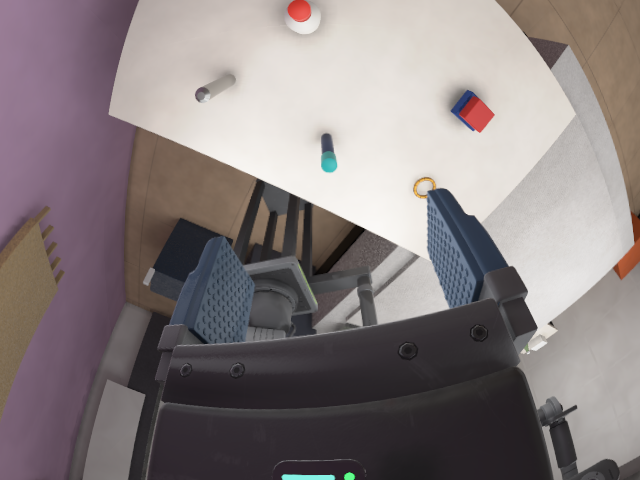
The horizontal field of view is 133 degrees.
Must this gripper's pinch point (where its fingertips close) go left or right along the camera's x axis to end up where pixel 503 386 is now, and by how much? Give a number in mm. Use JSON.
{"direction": "right", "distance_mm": 34}

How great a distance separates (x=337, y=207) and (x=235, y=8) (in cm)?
47.2

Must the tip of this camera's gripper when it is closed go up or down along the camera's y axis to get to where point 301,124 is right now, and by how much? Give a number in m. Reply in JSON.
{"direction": "up", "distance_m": 0.224}

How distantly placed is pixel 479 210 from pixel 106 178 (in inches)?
62.52

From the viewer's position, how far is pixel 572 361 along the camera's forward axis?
75.49 inches

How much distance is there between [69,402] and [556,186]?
299.9 cm

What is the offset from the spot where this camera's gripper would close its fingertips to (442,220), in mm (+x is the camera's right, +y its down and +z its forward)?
(42, -9, -33)

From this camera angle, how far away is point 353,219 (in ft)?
2.135

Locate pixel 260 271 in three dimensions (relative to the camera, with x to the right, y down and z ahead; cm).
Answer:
(-12.8, 6.8, 57.7)

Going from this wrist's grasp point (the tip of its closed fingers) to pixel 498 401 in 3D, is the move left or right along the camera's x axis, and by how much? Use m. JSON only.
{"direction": "right", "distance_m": 0.032}

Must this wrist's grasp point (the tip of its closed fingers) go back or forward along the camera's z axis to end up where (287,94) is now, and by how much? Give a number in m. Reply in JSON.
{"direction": "forward", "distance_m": 0.325}

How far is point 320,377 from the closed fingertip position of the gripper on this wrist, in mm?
79

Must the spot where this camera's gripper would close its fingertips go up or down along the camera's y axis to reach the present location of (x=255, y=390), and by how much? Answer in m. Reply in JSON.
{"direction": "down", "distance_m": 0.035}

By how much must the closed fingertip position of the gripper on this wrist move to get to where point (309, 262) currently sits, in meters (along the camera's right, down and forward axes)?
(-0.034, 0.061, 0.633)

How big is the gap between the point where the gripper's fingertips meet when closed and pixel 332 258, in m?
1.472

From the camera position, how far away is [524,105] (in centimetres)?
44.0

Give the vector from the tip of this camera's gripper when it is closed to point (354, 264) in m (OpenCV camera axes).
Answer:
(0.167, 0.121, 1.229)

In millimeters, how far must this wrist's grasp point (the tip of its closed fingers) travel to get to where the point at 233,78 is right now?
440

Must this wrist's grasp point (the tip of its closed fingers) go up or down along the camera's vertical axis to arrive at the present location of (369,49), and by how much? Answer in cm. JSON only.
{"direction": "up", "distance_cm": 33.8}

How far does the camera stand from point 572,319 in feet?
6.973
